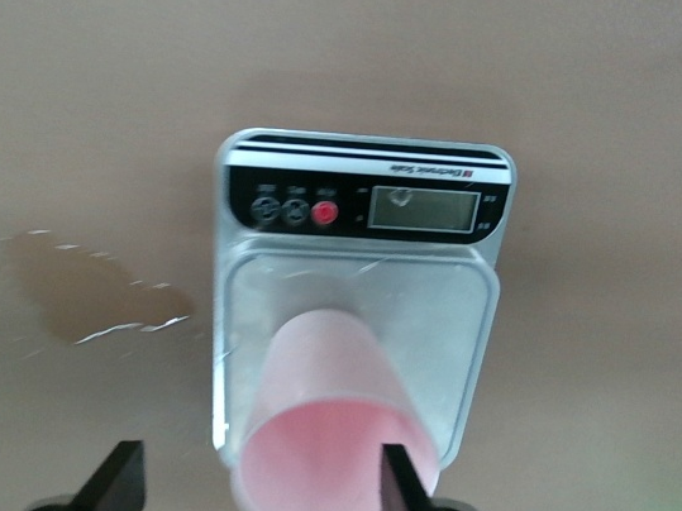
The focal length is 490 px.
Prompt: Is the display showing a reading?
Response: No, it looks blank.

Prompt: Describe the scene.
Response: A silver electronic scale with a black control panel sits on a brownish surface, with a pink cup on its platform. A small puddle of clear liquid lies to the left. Two dark gripper fingers show at the bottom edge, one of them overlapping the cup.

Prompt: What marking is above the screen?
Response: The words "Electronic Scale" are printed there, appearing upside down.

